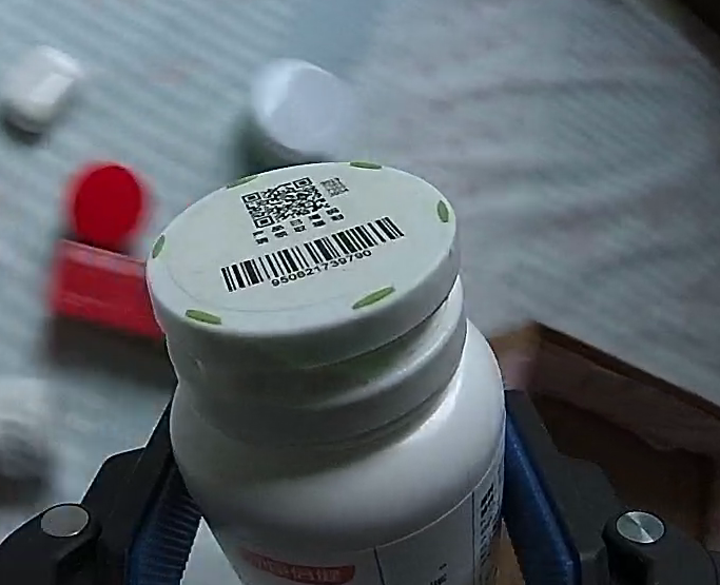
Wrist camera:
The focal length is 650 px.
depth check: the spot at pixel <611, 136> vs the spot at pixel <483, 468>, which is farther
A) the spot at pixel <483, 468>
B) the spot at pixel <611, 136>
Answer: B
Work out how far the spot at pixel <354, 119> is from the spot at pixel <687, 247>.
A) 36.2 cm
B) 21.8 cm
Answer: A
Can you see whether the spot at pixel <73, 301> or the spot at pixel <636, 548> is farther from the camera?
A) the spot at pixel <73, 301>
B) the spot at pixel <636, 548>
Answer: A
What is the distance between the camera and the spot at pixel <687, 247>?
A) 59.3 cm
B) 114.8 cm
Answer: A
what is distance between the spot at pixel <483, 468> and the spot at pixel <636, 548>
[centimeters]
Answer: 2.4 cm
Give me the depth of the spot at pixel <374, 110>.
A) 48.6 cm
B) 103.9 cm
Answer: A
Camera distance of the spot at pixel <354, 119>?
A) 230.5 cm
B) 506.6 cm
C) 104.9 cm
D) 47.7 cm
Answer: D
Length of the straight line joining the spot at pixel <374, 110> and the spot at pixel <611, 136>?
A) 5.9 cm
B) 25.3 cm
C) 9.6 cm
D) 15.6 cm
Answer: B
